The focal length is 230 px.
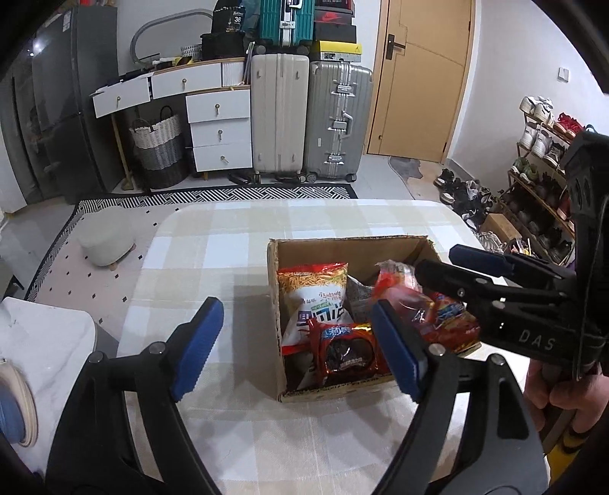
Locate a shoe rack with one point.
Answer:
[544, 183]

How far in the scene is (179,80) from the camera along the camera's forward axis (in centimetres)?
89.9

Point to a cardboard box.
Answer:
[278, 305]

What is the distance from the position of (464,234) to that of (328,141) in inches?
43.22

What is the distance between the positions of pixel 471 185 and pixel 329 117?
1349 millimetres

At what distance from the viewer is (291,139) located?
129.2 cm

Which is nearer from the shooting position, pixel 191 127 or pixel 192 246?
pixel 192 246

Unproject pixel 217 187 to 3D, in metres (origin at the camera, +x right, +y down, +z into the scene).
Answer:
(-0.527, -0.315, 1.376)

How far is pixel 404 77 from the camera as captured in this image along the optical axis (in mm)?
1474

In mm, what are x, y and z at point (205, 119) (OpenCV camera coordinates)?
(-537, -664, 1108)

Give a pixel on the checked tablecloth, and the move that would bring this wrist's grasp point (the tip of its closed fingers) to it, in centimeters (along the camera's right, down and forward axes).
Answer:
[228,259], offset (-10.4, -0.4, 19.2)

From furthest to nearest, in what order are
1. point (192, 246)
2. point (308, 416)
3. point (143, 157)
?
point (143, 157) > point (192, 246) > point (308, 416)

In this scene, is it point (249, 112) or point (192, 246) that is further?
point (249, 112)

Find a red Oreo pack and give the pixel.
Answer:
(348,352)

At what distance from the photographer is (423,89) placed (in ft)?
5.091

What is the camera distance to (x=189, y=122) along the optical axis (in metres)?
1.093

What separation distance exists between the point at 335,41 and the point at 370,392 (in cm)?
151.9

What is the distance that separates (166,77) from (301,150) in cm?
92.4

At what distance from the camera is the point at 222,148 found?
49.51 inches

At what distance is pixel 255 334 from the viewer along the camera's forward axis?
24.0 centimetres

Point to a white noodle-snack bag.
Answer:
(316,297)

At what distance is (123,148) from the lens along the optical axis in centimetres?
113.1
